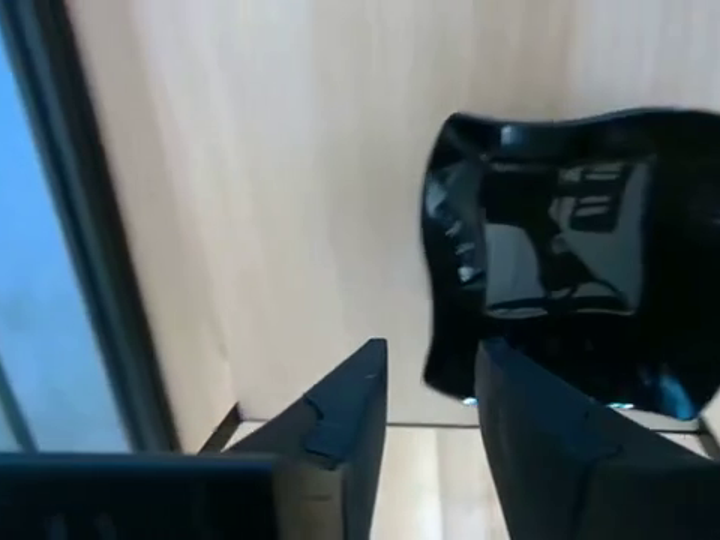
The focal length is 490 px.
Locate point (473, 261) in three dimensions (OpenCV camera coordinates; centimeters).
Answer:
(2.9, -0.2, 12.1)

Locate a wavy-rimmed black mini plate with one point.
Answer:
(596, 257)

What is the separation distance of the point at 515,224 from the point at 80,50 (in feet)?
0.68

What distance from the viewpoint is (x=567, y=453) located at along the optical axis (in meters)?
0.06

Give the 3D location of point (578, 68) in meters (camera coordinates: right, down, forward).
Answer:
(0.083, -0.077, 0.179)

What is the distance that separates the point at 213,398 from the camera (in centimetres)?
27.3

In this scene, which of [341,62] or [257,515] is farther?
[341,62]

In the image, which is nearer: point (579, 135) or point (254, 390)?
point (579, 135)

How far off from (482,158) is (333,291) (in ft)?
0.43

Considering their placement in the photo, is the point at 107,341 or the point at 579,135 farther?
the point at 107,341

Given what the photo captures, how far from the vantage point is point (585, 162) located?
111 mm

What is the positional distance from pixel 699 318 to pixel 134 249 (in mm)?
240

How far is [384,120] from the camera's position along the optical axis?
0.20 m

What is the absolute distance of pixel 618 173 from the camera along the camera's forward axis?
0.11 metres

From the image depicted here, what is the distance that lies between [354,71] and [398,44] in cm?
2.0

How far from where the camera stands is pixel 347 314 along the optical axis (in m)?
0.24

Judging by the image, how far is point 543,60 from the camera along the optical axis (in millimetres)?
181

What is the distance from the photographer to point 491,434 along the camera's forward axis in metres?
0.09
